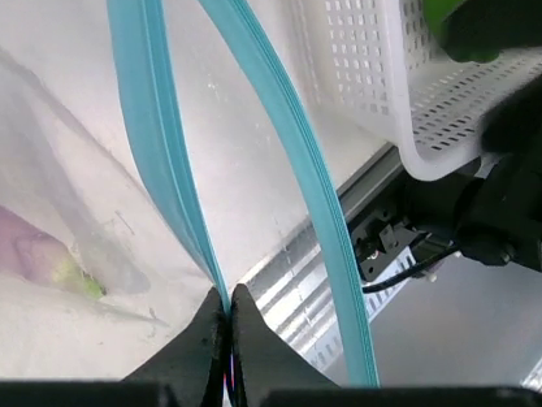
Tell me whether the spot at [472, 31] is closer to the camera than the spot at [12, 183].
=> yes
Depth to the spot at [40, 223], please.
=> Looks like 308 millimeters.
Looking at this photo, what's the depth of the spot at [61, 102]?
=> Estimated at 301 millimeters.
Find the distance between the spot at [208, 103] and the camera.
=> Its depth is about 368 millimeters.
Along the viewing direction, how far away is the spot at [472, 133]?
=> Somewhere near 414 millimeters.
Where along the depth axis is the spot at [356, 74], counting from the camera?
=> About 365 millimeters.
Q: distance between the spot at [12, 183] and the spot at [472, 133]?
=> Roughly 337 millimeters.
